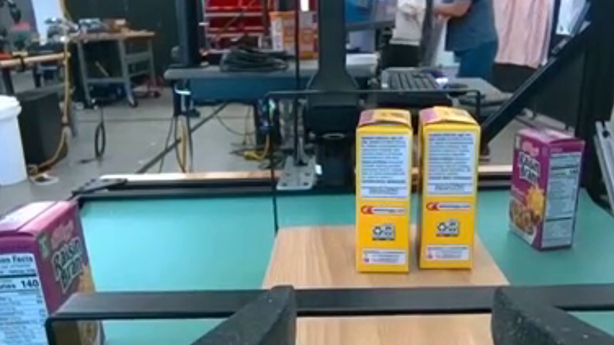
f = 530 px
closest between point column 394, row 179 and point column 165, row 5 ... Point column 394, row 179.
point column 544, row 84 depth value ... 70 cm.
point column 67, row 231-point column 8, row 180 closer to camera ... Point column 67, row 231.
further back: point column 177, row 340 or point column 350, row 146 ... Point column 350, row 146.
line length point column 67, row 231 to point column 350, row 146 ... 45 cm.
